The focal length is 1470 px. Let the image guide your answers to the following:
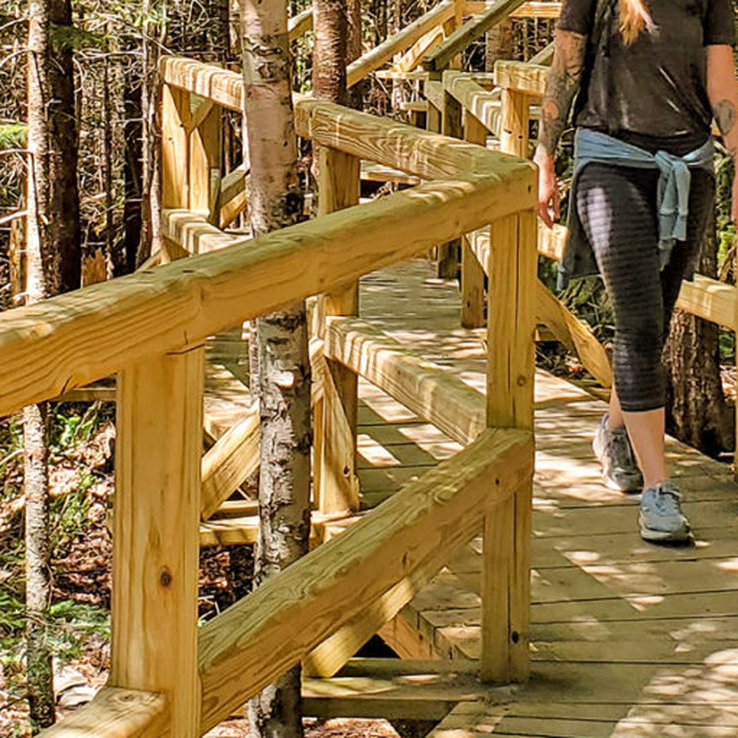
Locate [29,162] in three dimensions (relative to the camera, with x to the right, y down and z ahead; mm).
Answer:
(-2006, -1217, 8531)

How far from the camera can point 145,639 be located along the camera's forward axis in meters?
2.39

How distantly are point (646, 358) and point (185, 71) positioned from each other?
3228 mm

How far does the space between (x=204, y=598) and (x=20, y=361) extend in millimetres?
7302

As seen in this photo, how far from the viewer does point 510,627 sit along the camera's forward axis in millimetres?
4137

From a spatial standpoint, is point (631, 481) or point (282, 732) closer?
point (282, 732)

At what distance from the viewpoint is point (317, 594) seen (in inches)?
121

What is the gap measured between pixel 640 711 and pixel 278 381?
1.39 m

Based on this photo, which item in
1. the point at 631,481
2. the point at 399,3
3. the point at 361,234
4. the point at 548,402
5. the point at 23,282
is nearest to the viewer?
the point at 361,234

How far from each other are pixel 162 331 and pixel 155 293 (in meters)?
0.06

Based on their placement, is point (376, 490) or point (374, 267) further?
point (376, 490)

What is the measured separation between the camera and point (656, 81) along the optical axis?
468 centimetres

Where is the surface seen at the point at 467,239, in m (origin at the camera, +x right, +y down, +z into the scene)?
(0.53, -0.71, 7.97)

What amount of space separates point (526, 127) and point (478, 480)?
406 centimetres

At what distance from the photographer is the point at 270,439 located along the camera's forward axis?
14.8 feet

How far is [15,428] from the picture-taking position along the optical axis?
10795mm

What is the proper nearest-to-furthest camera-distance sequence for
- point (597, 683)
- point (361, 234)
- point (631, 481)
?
point (361, 234)
point (597, 683)
point (631, 481)

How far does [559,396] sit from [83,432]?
16.9 feet

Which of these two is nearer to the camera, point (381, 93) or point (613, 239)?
point (613, 239)

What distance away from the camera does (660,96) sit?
4.69 m

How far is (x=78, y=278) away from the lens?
966 centimetres

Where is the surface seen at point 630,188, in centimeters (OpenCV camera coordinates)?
(84, -58, 474)

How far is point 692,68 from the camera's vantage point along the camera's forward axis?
15.5ft
